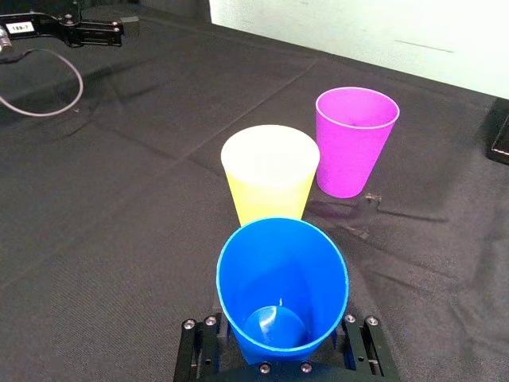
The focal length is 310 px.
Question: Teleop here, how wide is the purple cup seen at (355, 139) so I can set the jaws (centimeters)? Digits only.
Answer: 5.6

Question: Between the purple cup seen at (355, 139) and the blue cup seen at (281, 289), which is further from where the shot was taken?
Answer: purple cup

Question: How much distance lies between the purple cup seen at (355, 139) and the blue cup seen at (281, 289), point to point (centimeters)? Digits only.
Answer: 12.2

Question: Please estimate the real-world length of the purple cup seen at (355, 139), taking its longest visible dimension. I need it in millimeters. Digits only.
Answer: 93

